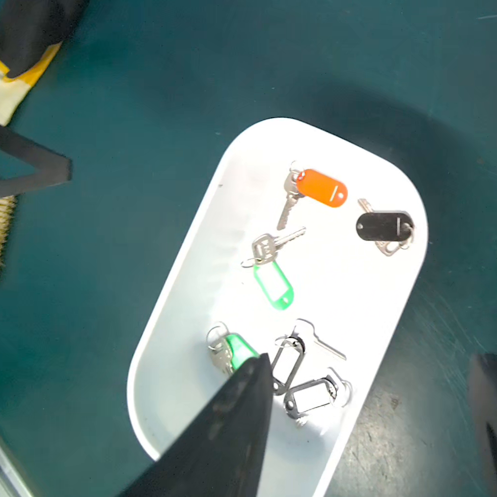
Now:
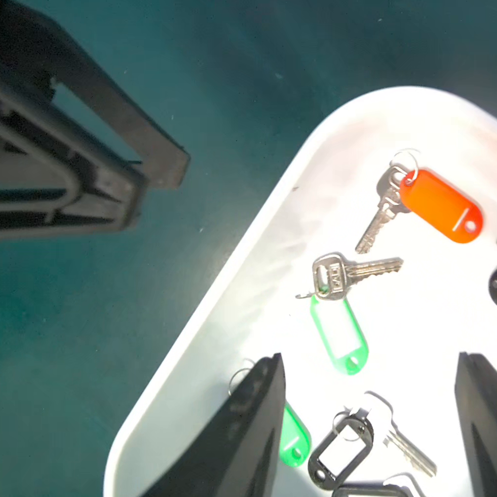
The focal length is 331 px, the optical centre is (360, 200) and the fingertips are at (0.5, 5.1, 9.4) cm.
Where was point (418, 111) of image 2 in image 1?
[282, 133]
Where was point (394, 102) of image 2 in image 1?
[270, 130]
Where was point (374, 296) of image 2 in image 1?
[293, 254]
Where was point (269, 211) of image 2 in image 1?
[206, 202]
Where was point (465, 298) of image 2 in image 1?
[346, 241]
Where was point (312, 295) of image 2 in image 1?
[254, 264]
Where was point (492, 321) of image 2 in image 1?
[363, 251]
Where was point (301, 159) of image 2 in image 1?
[220, 169]
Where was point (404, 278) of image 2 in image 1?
[310, 238]
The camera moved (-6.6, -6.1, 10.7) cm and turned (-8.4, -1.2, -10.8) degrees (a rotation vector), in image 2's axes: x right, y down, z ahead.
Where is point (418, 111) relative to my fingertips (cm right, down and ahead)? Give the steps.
In image 1: (282, 133)
Lens distortion: small
Corrected for the turn = (282, 133) rotated by (8.4, 1.2, 10.8) degrees = (305, 68)
Disparity in x = 305 − 418 = -113 px
Pixels from centre = 305 − 360 = -55 px
Depth = (focal length × move right − pixels from centre × move ahead) / disparity = (331 × (-6.6) − (-55) × 10.7) / (-113) = (-2184.6 − (-588.5)) / (-113) = -1596.1 / (-113) = 14.1 cm
Right of the camera ≈ 2.5 cm
Down from the camera ≈ -3.5 cm
Offset = (right, down, depth) − fingertips = (2.5, -3.5, 14.1) − (0.5, 5.1, 9.4) = (2.0, -8.6, 4.7) cm
Between the fingers? no
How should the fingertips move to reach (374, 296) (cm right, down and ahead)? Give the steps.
In image 1: (293, 254)
Lens distortion: small
Corrected for the turn = (293, 254) rotated by (8.4, 1.2, 10.8) degrees = (297, 193)
Disparity in y = 193 − 296 = -103 px
Pixels from centre = 193 − 200 = -7 px
Depth = (focal length × move down − pixels from centre × move ahead) / disparity = (331 × (-6.1) − (-7) × 10.7) / (-103) = (-2019.1 − (-74.9)) / (-103) = -1944.2 / (-103) = 18.9 cm
Right of the camera ≈ 0.8 cm
Down from the camera ≈ 5.1 cm
Offset = (right, down, depth) − fingertips = (0.8, 5.1, 18.9) − (0.5, 5.1, 9.4) = (0.3, 0.0, 9.5) cm
Between the fingers? no
